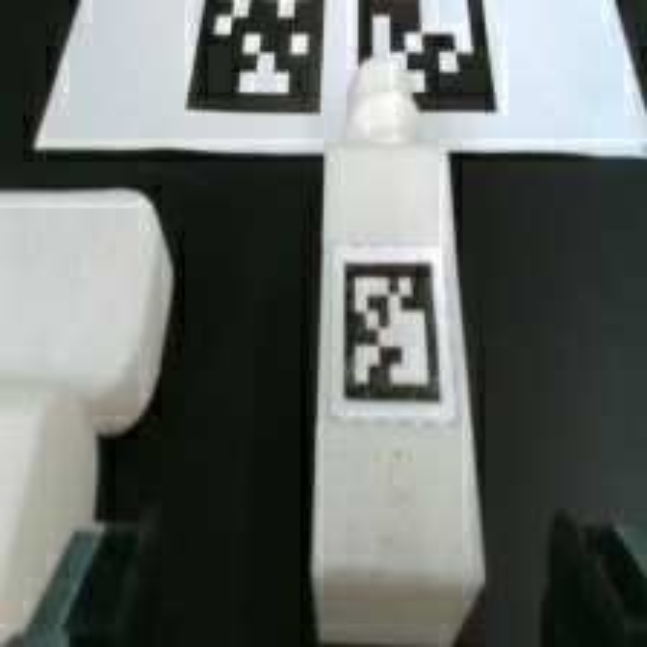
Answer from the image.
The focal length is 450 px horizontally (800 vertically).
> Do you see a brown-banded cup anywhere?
No.
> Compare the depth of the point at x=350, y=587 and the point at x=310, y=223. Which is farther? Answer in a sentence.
The point at x=310, y=223 is farther.
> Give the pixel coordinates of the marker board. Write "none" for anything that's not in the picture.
x=275, y=73
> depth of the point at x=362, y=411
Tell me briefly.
About 9.1 centimetres from the camera.
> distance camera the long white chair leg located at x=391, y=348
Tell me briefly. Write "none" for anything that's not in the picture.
Around 9.5 centimetres.
